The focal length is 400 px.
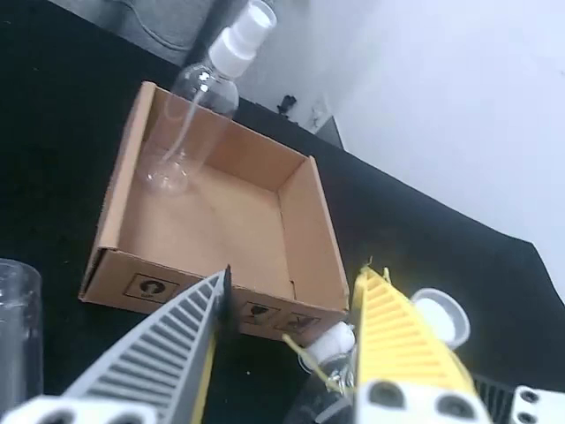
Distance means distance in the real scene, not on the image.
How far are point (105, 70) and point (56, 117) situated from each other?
0.281 ft

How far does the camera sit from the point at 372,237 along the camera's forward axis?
0.432m

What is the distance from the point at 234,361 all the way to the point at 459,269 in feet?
1.180

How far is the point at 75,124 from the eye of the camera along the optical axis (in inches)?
11.58

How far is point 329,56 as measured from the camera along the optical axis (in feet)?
4.681

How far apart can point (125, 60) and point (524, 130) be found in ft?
2.434

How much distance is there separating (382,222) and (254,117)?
190 mm

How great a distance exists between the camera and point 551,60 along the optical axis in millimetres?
752

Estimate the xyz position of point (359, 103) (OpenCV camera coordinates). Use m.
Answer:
(0.272, -0.323, 1.243)

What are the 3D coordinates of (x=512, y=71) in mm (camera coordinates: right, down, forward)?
(490, -279, 819)

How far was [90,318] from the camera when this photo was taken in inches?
8.46

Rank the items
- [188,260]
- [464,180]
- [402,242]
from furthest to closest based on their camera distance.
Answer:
1. [464,180]
2. [402,242]
3. [188,260]

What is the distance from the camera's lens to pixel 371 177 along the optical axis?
52.4cm

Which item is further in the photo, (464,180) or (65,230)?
(464,180)

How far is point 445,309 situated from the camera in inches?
16.15

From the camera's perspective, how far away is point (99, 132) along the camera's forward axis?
303 millimetres

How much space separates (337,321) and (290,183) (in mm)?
141

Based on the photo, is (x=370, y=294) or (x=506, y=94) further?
(x=506, y=94)

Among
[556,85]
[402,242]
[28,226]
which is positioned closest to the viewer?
[28,226]

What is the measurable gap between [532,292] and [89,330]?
2.007 ft

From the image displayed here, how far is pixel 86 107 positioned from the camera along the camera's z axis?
1.023 ft

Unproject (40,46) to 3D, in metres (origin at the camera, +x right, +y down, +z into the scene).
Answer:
(-0.188, -0.131, 0.325)

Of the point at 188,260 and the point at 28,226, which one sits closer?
the point at 28,226
